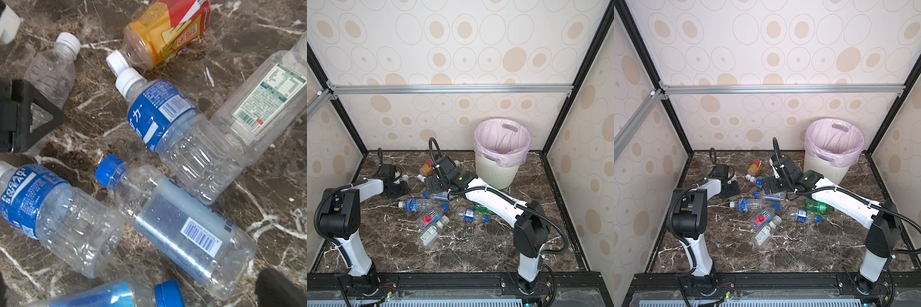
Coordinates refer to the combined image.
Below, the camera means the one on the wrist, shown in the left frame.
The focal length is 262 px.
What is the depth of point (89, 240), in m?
0.238
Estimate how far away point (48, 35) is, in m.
0.395
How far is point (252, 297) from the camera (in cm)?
25.3
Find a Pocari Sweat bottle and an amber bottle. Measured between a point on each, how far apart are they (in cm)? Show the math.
Pocari Sweat bottle: at (56, 215), depth ≈ 25.1 cm
Amber bottle: at (165, 25), depth ≈ 29.7 cm
Difference in the image plane ≈ 21.9 cm
Depth difference = 29.7 − 25.1 = 4.6 cm
Distance = √(difference in the image plane² + depth difference²) = √(21.9² + 4.6²) = 22.4 cm
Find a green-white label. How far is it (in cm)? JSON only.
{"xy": [271, 98], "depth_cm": 24.5}
